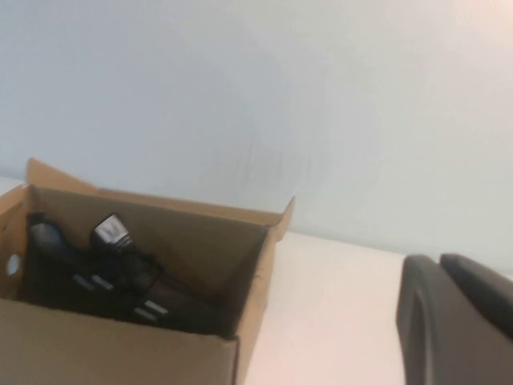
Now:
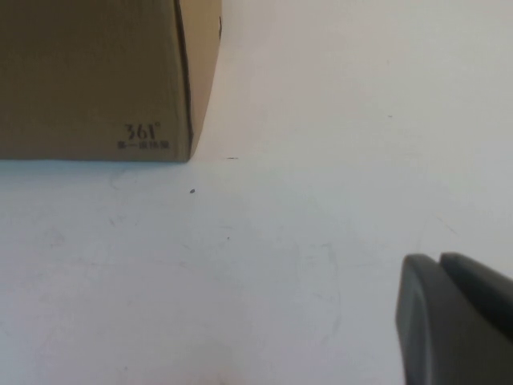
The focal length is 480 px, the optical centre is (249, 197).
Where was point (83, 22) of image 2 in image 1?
[173, 346]
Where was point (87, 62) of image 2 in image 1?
[168, 369]
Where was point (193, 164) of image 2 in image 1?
out of view
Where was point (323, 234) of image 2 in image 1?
out of view
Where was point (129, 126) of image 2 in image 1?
out of view
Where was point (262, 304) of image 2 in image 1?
out of view
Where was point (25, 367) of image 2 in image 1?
out of view
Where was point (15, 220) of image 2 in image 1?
out of view
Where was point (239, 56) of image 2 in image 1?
[282, 330]
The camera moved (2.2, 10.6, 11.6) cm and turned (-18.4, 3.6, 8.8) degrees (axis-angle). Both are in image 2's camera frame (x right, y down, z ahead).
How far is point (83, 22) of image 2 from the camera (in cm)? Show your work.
Match in image 1: (173, 346)
Lens distortion: small
Without the rotation = (173, 346) rotated by (18.4, -3.6, -8.8) degrees = (157, 200)
Disparity in y = 200 - 22 = 178 px
Pixels from centre = 200 - 197 = 3 px
Depth = (focal length · move down - pixels from centre · move ahead) / disparity = (480 · 10.6 - 3 · 11.6) / 178 = (5088 - 34.8) / 178 = 5053.2 / 178 = 28.4 cm
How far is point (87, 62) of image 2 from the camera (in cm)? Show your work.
Match in image 1: (168, 369)
Lens distortion: small
Without the rotation = (168, 369) rotated by (18.4, -3.6, -8.8) degrees = (157, 221)
Disparity in y = 221 - 62 = 159 px
Pixels from centre = 221 - 197 = 24 px
Depth = (focal length · move down - pixels from centre · move ahead) / disparity = (480 · 10.6 - 24 · 11.6) / 159 = (5088 - 278.4) / 159 = 4809.6 / 159 = 30.2 cm
